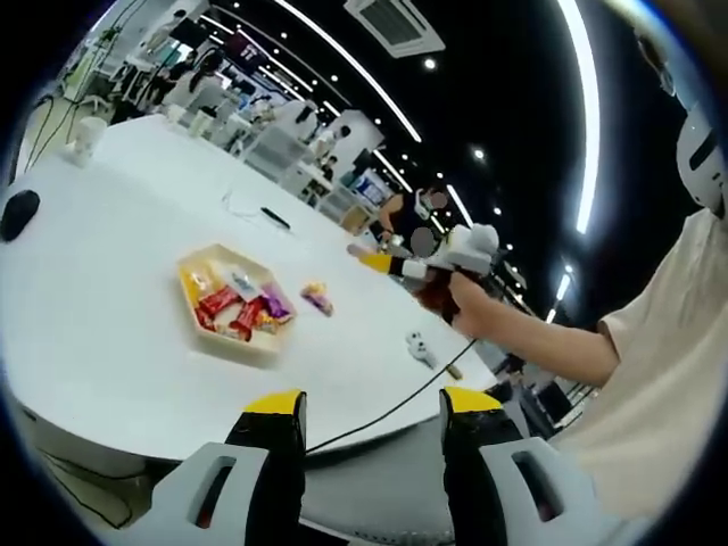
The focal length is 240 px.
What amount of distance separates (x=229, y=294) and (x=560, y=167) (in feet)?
11.342

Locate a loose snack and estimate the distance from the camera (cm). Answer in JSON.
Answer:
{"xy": [315, 298], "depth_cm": 53.2}

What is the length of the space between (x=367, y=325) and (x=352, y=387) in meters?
0.266

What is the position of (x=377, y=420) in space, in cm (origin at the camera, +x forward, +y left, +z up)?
(37.4, -1.6, -25.0)

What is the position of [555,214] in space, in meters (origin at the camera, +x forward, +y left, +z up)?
(2.812, -2.914, 0.997)

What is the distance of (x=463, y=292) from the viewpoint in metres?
0.310

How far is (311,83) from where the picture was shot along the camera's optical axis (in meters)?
4.293

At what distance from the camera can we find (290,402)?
0.297 ft

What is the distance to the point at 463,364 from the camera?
1137 mm

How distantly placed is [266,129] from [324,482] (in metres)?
2.034

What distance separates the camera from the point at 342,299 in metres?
0.675

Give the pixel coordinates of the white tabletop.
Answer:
(104, 341)

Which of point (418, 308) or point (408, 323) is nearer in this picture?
point (408, 323)

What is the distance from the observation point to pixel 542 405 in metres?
2.467

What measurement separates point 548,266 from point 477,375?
4170 mm

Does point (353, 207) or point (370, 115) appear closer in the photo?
point (353, 207)

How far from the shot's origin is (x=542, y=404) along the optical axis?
247.8 cm

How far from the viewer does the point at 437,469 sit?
357 millimetres

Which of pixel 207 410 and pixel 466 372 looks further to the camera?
pixel 466 372
